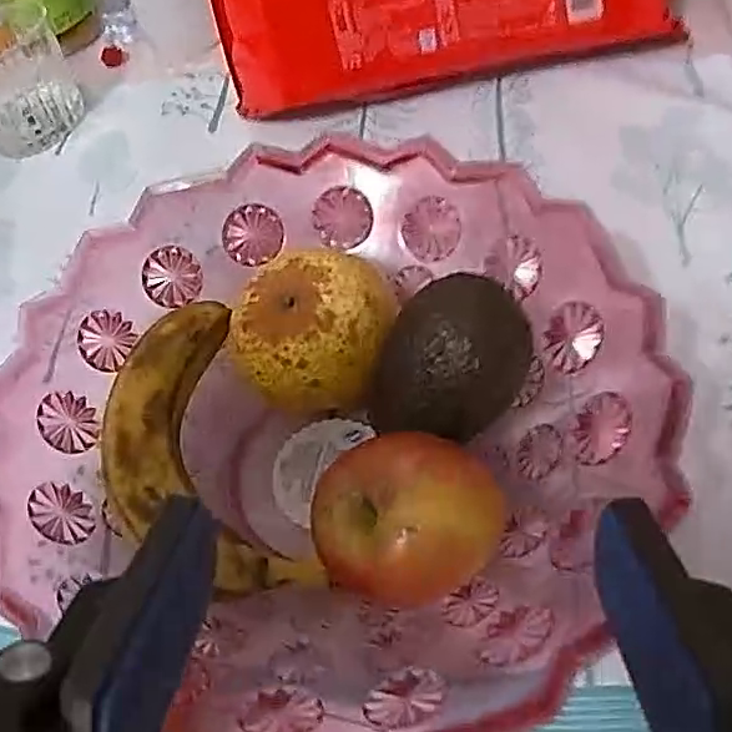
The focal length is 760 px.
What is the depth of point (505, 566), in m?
0.271
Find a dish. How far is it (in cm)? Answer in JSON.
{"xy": [602, 252], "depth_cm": 29.9}
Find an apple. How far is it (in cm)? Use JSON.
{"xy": [409, 516], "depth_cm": 24.4}
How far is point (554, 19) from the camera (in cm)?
43.6
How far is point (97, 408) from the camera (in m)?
0.316
